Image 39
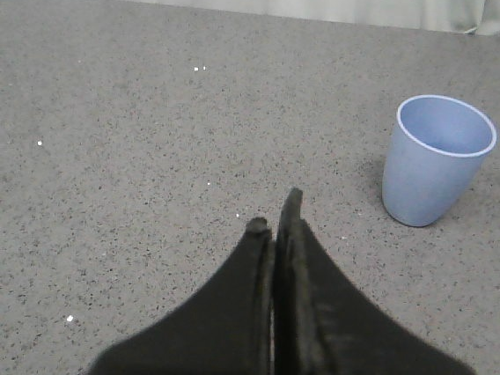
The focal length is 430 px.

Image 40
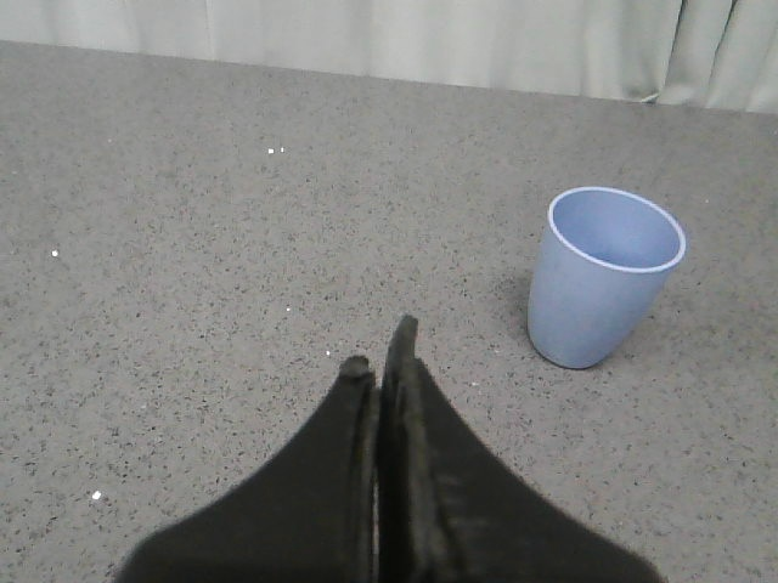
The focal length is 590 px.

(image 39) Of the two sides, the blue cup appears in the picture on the right.
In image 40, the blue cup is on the right.
